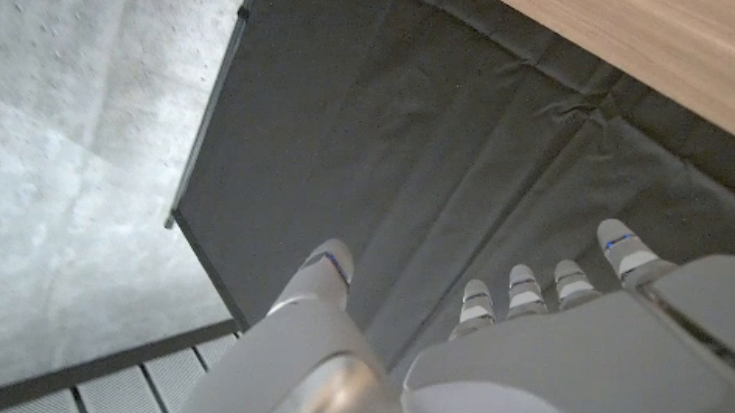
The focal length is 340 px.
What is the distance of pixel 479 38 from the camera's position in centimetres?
52.6

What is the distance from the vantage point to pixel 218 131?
3.039 ft

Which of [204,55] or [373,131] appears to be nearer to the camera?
[373,131]

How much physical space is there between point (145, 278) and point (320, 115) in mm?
906

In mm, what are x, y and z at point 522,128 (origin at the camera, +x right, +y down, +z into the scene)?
(226, -104, 477)

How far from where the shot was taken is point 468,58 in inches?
21.05

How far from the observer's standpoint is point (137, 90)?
3.046ft

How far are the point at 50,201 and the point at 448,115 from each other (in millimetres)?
974

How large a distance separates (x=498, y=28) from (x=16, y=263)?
48.07 inches

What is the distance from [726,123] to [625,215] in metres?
0.13

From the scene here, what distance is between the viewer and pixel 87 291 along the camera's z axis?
1.15 metres

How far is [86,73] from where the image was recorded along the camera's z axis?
85.8 cm

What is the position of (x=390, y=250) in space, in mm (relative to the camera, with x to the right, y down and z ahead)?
(45, 73, 604)

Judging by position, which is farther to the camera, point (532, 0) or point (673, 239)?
point (532, 0)

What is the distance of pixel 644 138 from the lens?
0.39 meters

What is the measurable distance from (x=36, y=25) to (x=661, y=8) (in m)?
1.01

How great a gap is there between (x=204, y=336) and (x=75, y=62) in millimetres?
1054

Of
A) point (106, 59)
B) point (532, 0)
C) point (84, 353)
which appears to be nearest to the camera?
point (532, 0)

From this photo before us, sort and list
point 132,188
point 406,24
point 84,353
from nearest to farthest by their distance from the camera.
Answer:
point 406,24, point 132,188, point 84,353

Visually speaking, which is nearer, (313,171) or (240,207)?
(313,171)

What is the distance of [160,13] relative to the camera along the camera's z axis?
873 millimetres

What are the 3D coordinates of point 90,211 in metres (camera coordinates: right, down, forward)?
(-0.708, 0.020, 1.023)

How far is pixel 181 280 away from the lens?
1.33 m
